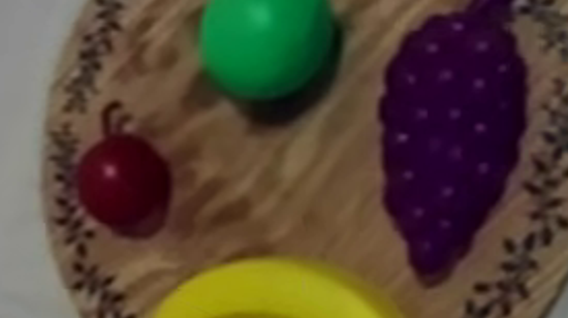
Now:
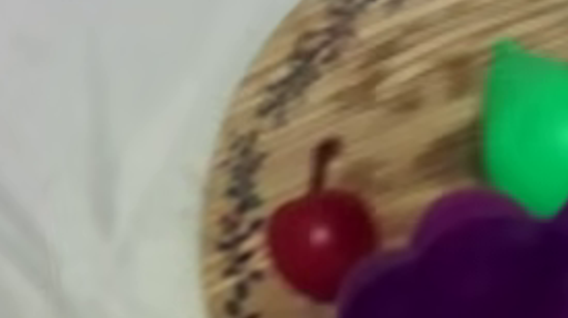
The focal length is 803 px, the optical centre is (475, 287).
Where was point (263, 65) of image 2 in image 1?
[61, 73]
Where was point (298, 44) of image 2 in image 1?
[82, 47]
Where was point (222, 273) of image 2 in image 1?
[65, 242]
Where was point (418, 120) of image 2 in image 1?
[177, 69]
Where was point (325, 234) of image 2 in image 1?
[114, 169]
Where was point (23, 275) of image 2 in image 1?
out of view
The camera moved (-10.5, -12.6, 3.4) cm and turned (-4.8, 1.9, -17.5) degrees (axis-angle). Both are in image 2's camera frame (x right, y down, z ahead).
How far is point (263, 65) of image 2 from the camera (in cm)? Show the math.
In image 1: (61, 73)
Lens distortion: too large to triangulate
Estimated depth ≈ 36.7 cm
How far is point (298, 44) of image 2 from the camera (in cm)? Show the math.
In image 1: (82, 47)
Lens distortion: too large to triangulate
Estimated depth ≈ 36.4 cm
